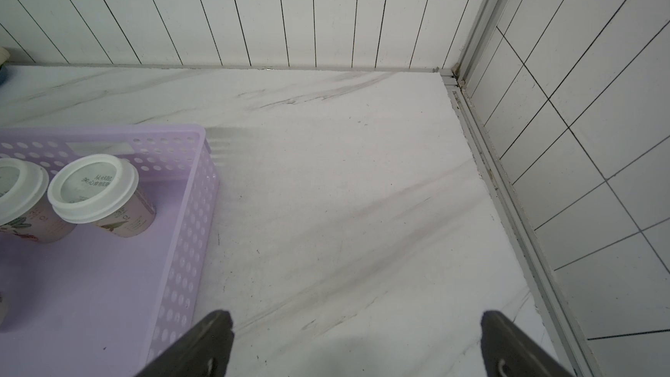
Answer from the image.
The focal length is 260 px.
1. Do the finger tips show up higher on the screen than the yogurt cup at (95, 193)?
No.
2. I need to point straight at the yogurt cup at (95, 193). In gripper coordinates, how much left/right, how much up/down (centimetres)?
27.2 centimetres to the left / 4.6 centimetres down.
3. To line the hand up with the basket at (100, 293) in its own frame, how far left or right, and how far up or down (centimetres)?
27.4 centimetres to the left / 13.9 centimetres down.
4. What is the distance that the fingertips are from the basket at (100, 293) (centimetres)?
33.3 centimetres.
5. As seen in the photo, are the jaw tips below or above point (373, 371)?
Above.
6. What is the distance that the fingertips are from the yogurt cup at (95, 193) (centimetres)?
32.2 centimetres.
